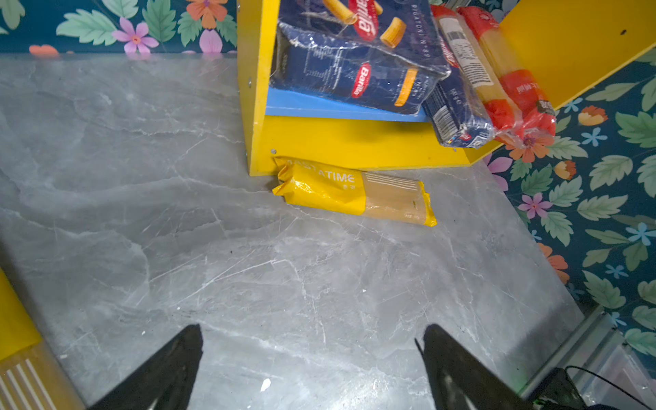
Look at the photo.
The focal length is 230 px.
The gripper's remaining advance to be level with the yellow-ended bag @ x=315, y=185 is 10.4 inches.
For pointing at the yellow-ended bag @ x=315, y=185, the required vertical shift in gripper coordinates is down.
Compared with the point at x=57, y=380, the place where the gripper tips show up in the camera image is higher.
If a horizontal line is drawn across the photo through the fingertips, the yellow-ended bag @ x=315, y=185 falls above it.
